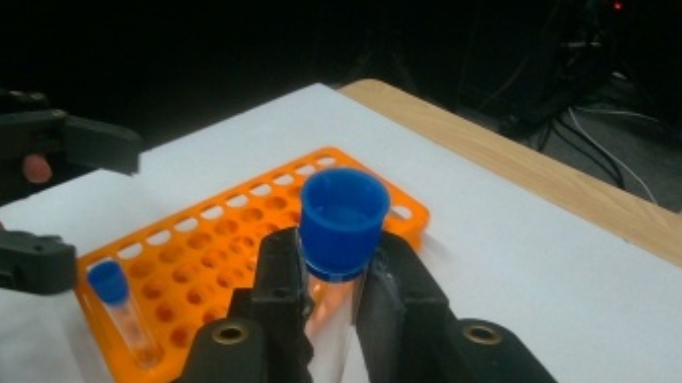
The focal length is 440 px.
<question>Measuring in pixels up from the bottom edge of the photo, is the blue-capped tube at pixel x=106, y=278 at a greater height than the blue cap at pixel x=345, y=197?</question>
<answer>no</answer>
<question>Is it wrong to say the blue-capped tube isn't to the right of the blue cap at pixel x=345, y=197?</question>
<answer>no</answer>
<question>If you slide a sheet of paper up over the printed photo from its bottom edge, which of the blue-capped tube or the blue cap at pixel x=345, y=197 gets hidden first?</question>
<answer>the blue-capped tube</answer>
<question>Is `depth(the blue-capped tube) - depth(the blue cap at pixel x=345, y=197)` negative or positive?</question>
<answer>positive</answer>
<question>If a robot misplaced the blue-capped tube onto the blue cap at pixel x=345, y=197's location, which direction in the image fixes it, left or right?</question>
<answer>left</answer>
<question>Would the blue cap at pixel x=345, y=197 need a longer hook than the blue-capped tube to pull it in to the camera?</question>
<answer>no</answer>
